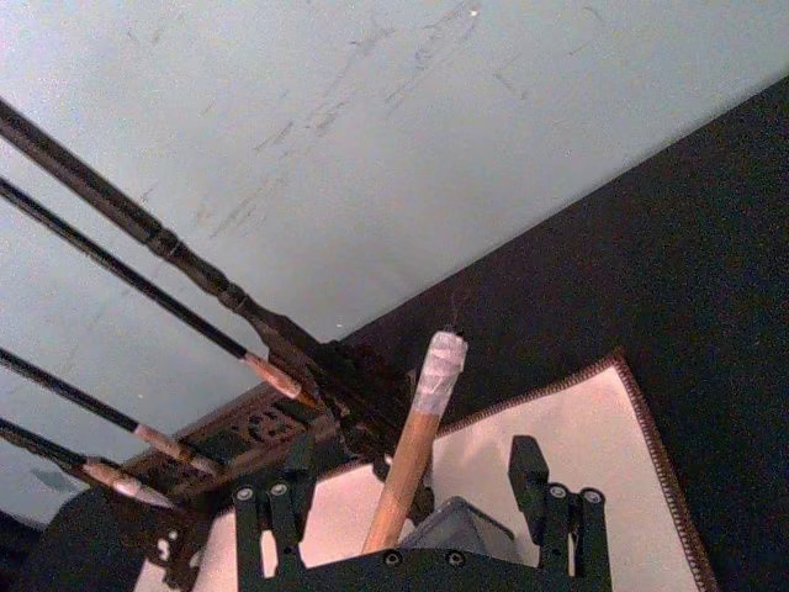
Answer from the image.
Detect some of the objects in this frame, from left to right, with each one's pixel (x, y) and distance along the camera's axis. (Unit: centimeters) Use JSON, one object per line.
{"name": "wooden stick", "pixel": [444, 360], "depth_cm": 18.9}
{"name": "gray container", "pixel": [456, 524], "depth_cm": 21.0}
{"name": "white mat", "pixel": [593, 427], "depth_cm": 24.6}

